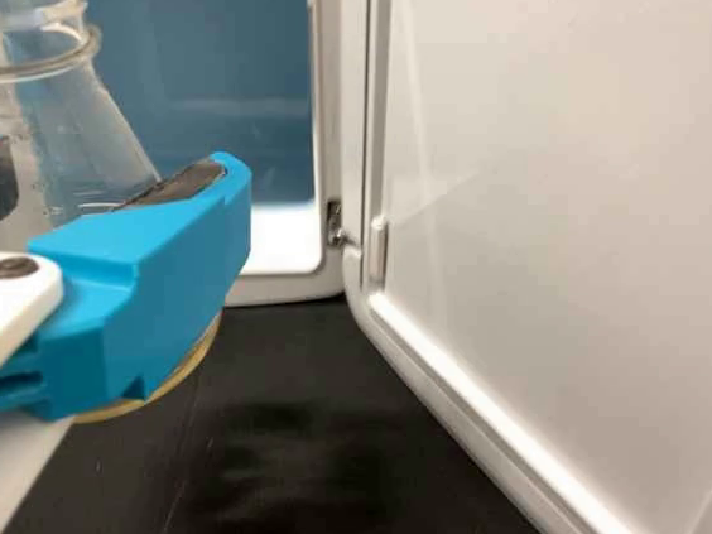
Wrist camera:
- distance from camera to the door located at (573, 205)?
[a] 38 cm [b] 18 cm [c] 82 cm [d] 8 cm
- b
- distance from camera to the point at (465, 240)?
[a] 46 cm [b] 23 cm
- b
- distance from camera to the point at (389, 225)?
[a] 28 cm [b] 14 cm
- a
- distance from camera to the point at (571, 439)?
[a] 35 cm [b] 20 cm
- b
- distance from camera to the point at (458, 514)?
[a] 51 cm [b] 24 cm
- b
